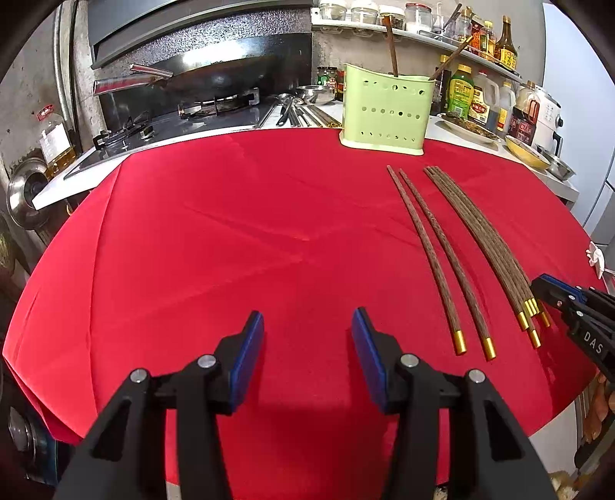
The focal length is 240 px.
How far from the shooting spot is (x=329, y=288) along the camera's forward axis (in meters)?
0.163

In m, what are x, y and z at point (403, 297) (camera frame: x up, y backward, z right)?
(-0.027, -0.156, 0.068)

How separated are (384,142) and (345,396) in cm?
35.1

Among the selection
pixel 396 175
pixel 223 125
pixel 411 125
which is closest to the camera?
pixel 396 175

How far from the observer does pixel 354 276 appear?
170 millimetres

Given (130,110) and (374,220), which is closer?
(374,220)

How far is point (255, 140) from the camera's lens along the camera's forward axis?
0.362m

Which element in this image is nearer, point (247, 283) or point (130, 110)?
point (247, 283)

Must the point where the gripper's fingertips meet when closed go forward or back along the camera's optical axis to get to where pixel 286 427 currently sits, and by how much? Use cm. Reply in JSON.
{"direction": "back", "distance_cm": 2.8}

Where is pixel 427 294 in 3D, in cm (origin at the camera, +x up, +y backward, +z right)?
(-2.6, -15.7, 8.8)

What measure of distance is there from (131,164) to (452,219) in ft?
1.804

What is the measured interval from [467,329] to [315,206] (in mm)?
173

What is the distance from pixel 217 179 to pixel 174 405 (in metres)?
0.269

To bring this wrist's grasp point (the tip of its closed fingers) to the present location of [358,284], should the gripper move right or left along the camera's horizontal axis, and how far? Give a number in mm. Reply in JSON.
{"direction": "right", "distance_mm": 37}

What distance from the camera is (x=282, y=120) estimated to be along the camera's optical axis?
463mm

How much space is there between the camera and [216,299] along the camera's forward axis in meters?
0.157

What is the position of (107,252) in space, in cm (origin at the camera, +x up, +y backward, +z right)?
(0.7, -19.0, -21.7)

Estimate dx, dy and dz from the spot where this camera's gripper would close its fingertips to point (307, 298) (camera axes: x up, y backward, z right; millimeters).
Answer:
(8, -27, 1)

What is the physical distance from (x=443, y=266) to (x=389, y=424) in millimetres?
131

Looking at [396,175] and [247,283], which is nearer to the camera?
[247,283]

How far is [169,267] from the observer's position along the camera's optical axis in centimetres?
17.6

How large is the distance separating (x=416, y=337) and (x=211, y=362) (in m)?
0.122

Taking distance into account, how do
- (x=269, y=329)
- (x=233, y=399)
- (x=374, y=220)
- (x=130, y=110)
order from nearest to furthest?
1. (x=233, y=399)
2. (x=269, y=329)
3. (x=374, y=220)
4. (x=130, y=110)

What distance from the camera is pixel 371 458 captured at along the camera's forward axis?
88 millimetres

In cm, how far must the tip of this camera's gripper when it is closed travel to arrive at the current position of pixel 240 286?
6.0

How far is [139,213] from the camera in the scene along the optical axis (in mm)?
233

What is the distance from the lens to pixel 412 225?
0.209m
